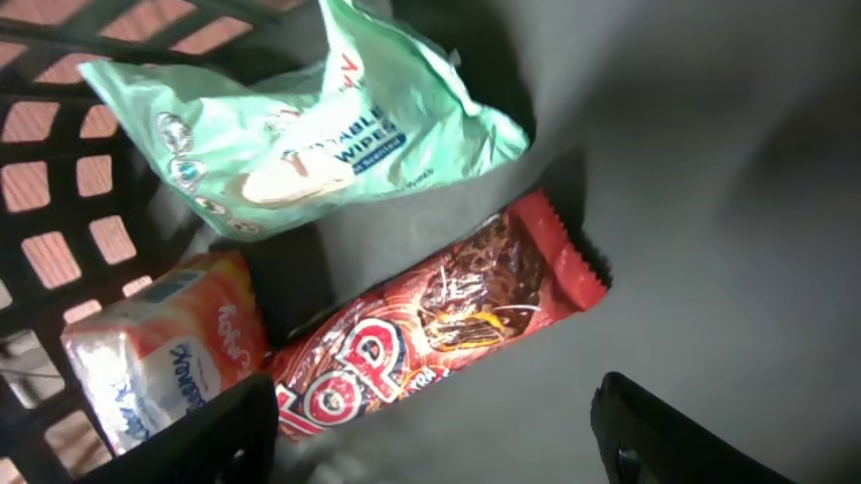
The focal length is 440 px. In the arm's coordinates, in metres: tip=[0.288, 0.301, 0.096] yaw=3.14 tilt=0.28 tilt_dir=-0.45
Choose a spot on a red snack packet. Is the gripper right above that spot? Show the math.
Red snack packet: pixel (509, 280)
Where the gripper would land: (475, 286)
Offset right in the picture ≈ 0.011 m
Offset up in the picture ≈ 0.004 m
Picture right, in the arm's axes = (cos(yaw), sin(yaw)) = (cos(3.14), sin(3.14)) = (-1.000, 0.002)
Picture up, in the arm's axes = (-sin(yaw), cos(yaw)) = (-0.002, -1.000)
Move = offset right × picture right + offset up × picture up = 0.011 × (-1.000, 0.002) + 0.004 × (-0.002, -1.000) = (-0.011, -0.004) m
New position = tip + move = (0.288, 0.301) + (-0.011, -0.004) = (0.277, 0.297) m
Distance to move = √((-0.011)² + (-0.004)²) = 0.012 m
Lined up (within 0.02 m)? 0.012 < 0.02, so yes
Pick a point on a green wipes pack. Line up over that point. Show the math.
Green wipes pack: pixel (363, 128)
Where the gripper would land: (475, 286)
Offset right in the picture ≈ -0.026 m
Offset up in the picture ≈ 0.054 m
Picture right, in the arm's axes = (cos(yaw), sin(yaw)) = (cos(3.14), sin(3.14)) = (-1.000, 0.002)
Picture up, in the arm's axes = (-sin(yaw), cos(yaw)) = (-0.002, -1.000)
Move = offset right × picture right + offset up × picture up = -0.026 × (-1.000, 0.002) + 0.054 × (-0.002, -1.000) = (0.026, -0.054) m
New position = tip + move = (0.288, 0.301) + (0.026, -0.054) = (0.314, 0.247) m
Distance to move = √(0.026² + (-0.054)²) = 0.060 m
Lined up already (within 0.02 m)? 0.060 ≥ 0.02, so no
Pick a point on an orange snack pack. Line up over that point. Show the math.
Orange snack pack: pixel (159, 351)
Where the gripper would land: (475, 286)
Offset right in the picture ≈ -0.093 m
Offset up in the picture ≈ -0.015 m
Picture right, in the arm's axes = (cos(yaw), sin(yaw)) = (cos(3.14), sin(3.14)) = (-1.000, 0.002)
Picture up, in the arm's axes = (-sin(yaw), cos(yaw)) = (-0.002, -1.000)
Move = offset right × picture right + offset up × picture up = -0.093 × (-1.000, 0.002) + (-0.015) × (-0.002, -1.000) = (0.093, 0.015) m
New position = tip + move = (0.288, 0.301) + (0.093, 0.015) = (0.381, 0.316) m
Distance to move = √(0.093² + 0.015²) = 0.094 m
Lined up already (within 0.02 m)? 0.094 ≥ 0.02, so no
